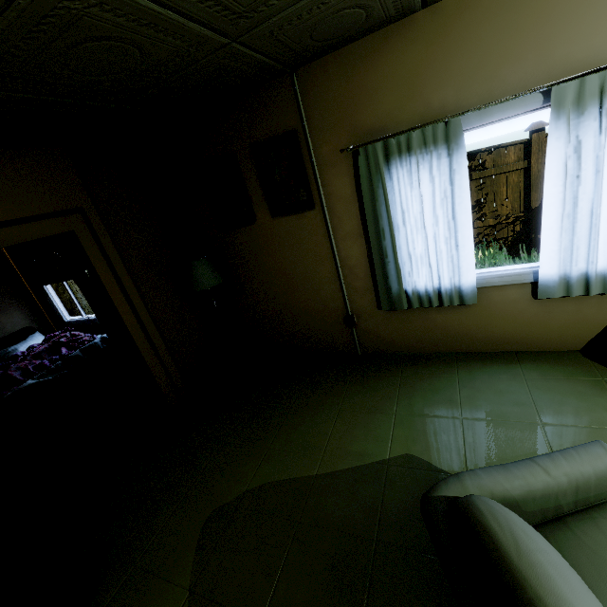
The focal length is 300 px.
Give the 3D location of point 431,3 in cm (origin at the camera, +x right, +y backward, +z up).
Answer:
(85, -202, 200)

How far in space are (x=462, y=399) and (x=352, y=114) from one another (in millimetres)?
2528

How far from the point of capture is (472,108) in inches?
84.8

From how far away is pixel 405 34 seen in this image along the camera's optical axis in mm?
2164

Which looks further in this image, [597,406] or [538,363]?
[538,363]

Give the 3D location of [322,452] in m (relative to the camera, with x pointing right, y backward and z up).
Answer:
(0.15, -2.41, -1.19)

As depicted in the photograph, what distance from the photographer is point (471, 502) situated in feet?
3.35

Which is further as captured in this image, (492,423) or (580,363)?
(580,363)

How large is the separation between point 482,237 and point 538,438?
587 centimetres

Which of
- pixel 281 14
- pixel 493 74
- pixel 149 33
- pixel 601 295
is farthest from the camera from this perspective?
pixel 601 295

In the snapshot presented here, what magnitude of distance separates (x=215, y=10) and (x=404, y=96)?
4.90ft

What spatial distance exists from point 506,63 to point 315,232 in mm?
1854

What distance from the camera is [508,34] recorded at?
1.98 meters

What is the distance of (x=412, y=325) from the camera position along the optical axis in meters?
3.14

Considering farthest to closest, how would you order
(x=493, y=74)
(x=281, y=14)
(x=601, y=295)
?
(x=601, y=295) > (x=493, y=74) > (x=281, y=14)

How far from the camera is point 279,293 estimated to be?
11.7 ft

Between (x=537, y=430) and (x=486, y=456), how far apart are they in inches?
17.0

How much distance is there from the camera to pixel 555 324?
8.69ft

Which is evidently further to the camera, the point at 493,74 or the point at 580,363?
the point at 580,363

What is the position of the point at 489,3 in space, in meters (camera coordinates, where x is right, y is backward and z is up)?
(1.20, -1.95, 1.93)

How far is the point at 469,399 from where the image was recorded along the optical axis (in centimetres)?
250

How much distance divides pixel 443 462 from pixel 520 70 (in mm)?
2695

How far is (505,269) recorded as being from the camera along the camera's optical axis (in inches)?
104
